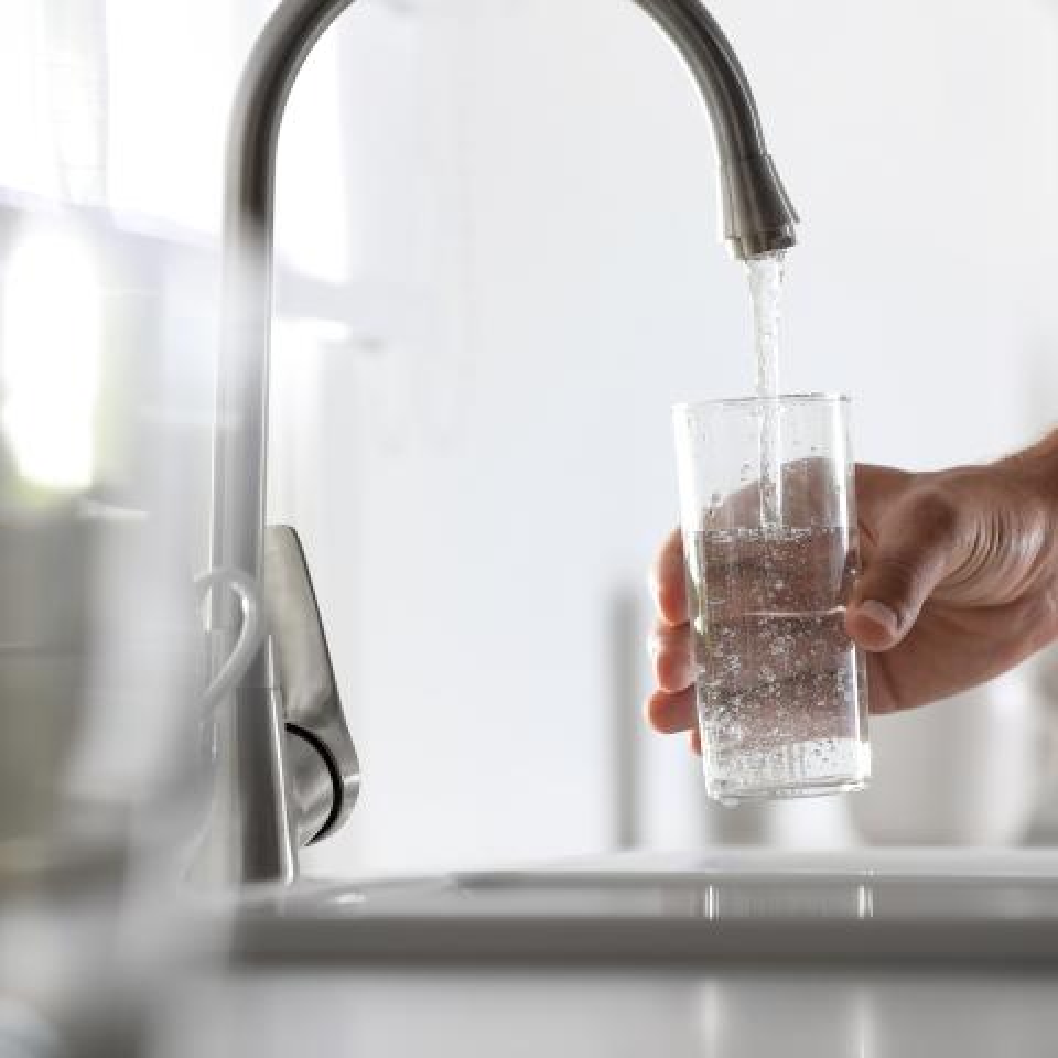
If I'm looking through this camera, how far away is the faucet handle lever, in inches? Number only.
40.3
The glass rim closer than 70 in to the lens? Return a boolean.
true
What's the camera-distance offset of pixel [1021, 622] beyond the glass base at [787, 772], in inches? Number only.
19.0
